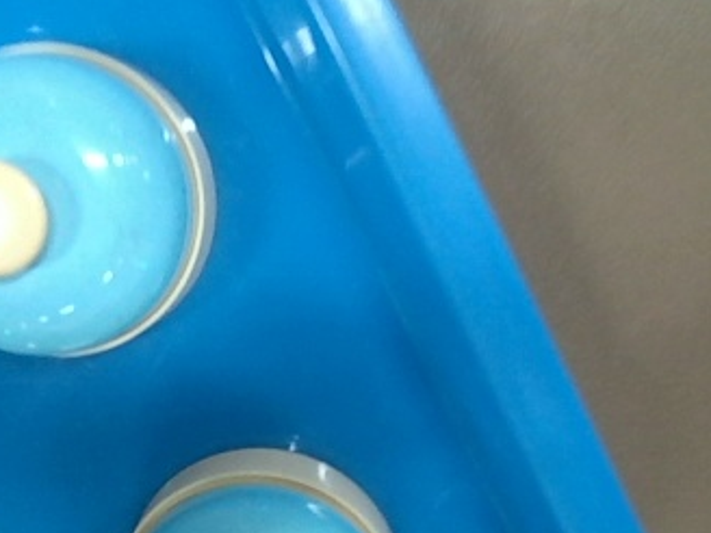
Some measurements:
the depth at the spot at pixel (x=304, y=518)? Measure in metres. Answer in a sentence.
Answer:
Looking through the camera, the spot at pixel (x=304, y=518) is about 0.165m away.
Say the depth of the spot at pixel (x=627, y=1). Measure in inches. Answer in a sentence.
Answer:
The range from the camera to the spot at pixel (x=627, y=1) is 7.1in.
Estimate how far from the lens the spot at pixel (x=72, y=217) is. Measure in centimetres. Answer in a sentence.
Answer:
From the viewpoint of this photo, the spot at pixel (x=72, y=217) is 14.5cm away.
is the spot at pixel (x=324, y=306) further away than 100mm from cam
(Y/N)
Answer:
Y
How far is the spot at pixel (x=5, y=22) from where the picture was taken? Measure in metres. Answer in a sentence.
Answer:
The estimated depth of the spot at pixel (x=5, y=22) from the camera is 0.178m.
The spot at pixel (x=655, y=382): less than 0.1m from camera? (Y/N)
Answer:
N
